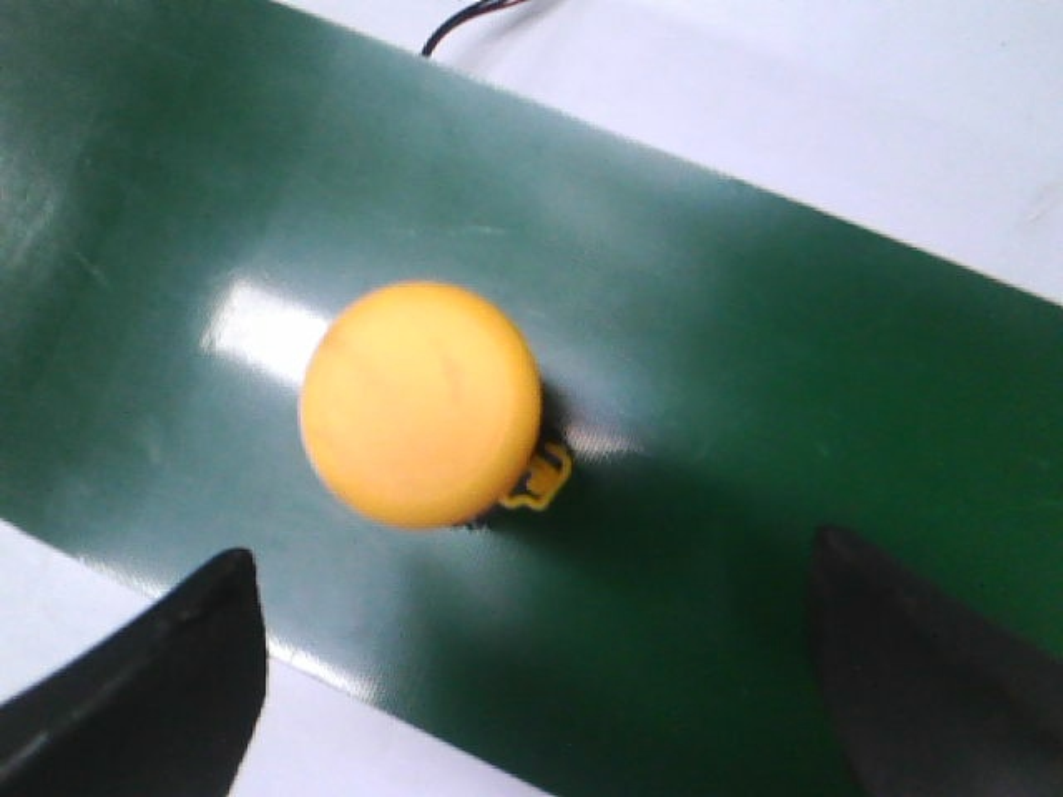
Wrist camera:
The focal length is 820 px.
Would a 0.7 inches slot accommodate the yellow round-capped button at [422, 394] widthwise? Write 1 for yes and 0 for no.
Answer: 0
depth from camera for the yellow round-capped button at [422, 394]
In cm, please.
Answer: Roughly 12.4 centimeters from the viewpoint.
